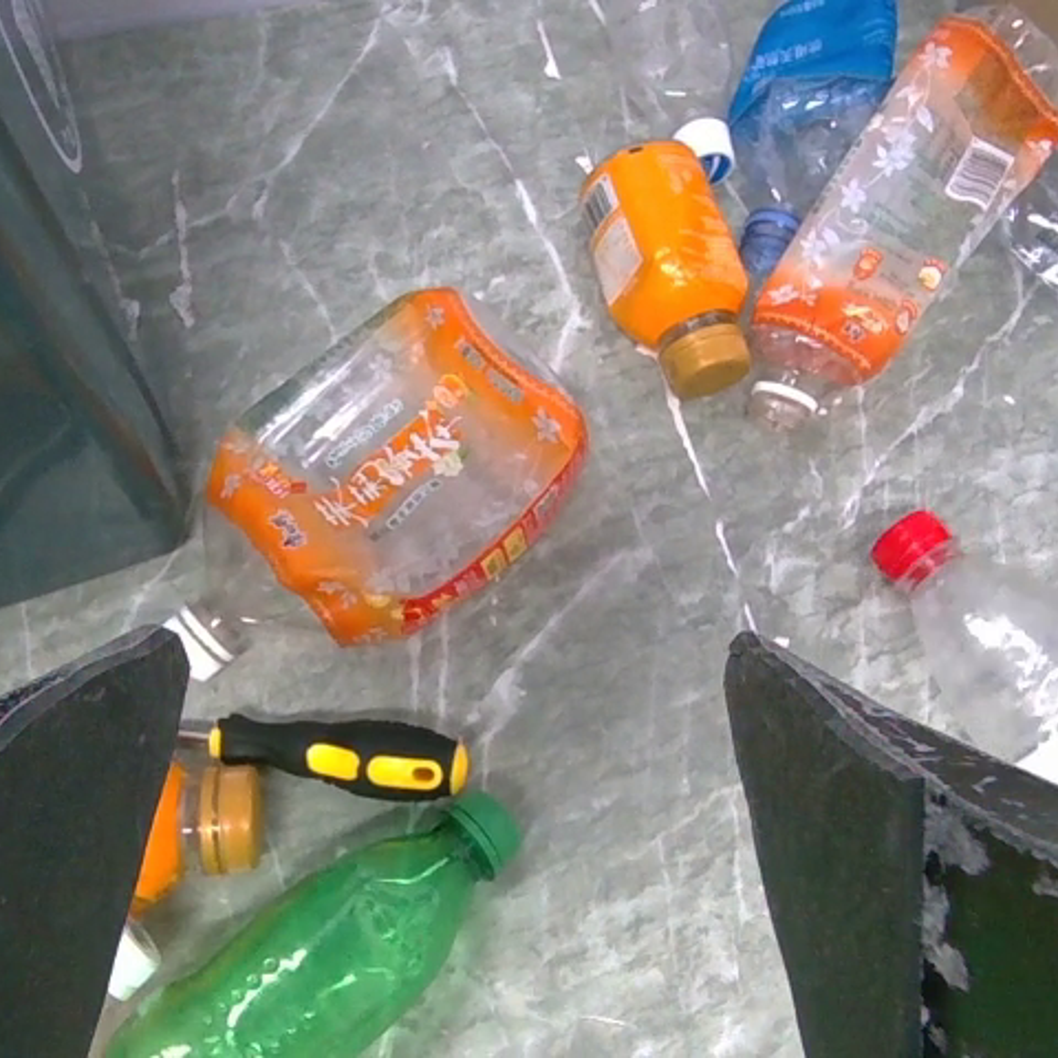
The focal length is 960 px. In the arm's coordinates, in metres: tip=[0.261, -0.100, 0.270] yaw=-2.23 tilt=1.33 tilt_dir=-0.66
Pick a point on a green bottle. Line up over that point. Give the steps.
Green bottle: pixel (316, 979)
Where the gripper would land: (462, 841)
Gap right in the picture ≈ -0.048 m
Gap up in the picture ≈ -0.047 m
Picture right, in the arm's axes = (cos(yaw), sin(yaw)) = (cos(-2.23), sin(-2.23)) = (-0.612, -0.790)
Picture up, in the arm's axes = (-sin(yaw), cos(yaw)) = (0.790, -0.612)
Move = gap right × picture right + gap up × picture up = -0.048 × (-0.612, -0.790) + (-0.047) × (0.790, -0.612) = (-0.008, 0.067) m
Goal = tip + move = (0.261, -0.100) + (-0.008, 0.067) = (0.253, -0.033) m
Distance to move = √((-0.008)² + 0.067²) = 0.067 m
Lined up before moving (within 0.02 m)? 0.067 ≥ 0.02, so no
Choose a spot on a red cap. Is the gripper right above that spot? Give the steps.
Red cap: pixel (918, 534)
Where the gripper would land: (462, 841)
Gap right in the picture ≈ 0.189 m
Gap up in the picture ≈ 0.125 m
Picture right, in the arm's axes = (cos(yaw), sin(yaw)) = (cos(-2.23), sin(-2.23)) = (-0.612, -0.790)
Picture up, in the arm's axes = (-sin(yaw), cos(yaw)) = (0.790, -0.612)
Move = gap right × picture right + gap up × picture up = 0.189 × (-0.612, -0.790) + 0.125 × (0.790, -0.612) = (-0.017, -0.226) m
Goal = tip + move = (0.261, -0.100) + (-0.017, -0.226) = (0.244, -0.326) m
Distance to move = √((-0.017)² + (-0.226)²) = 0.227 m
Lined up (within 0.02 m)? 0.227 ≥ 0.02, so no
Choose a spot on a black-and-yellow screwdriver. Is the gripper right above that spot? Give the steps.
Black-and-yellow screwdriver: pixel (380, 759)
Where the gripper would land: (462, 841)
Gap right in the picture ≈ -0.032 m
Gap up in the picture ≈ 0.030 m
Picture right, in the arm's axes = (cos(yaw), sin(yaw)) = (cos(-2.23), sin(-2.23)) = (-0.612, -0.790)
Picture up, in the arm's axes = (-sin(yaw), cos(yaw)) = (0.790, -0.612)
Move = gap right × picture right + gap up × picture up = -0.032 × (-0.612, -0.790) + 0.030 × (0.790, -0.612) = (0.043, 0.007) m
Goal = tip + move = (0.261, -0.100) + (0.043, 0.007) = (0.304, -0.093) m
Distance to move = √(0.043² + 0.007²) = 0.044 m
Lined up (within 0.02 m)? 0.044 ≥ 0.02, so no
